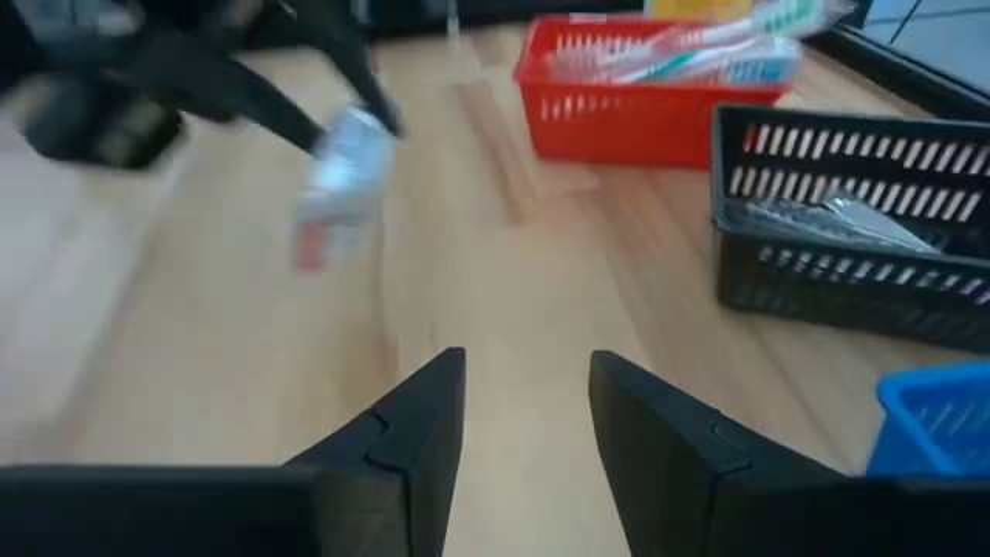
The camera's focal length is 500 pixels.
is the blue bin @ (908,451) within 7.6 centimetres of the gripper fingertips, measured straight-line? No.
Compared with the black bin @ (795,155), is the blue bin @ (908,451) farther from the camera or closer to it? Closer.
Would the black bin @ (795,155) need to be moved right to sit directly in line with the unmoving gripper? No.
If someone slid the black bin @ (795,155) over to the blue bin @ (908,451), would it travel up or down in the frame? Down.
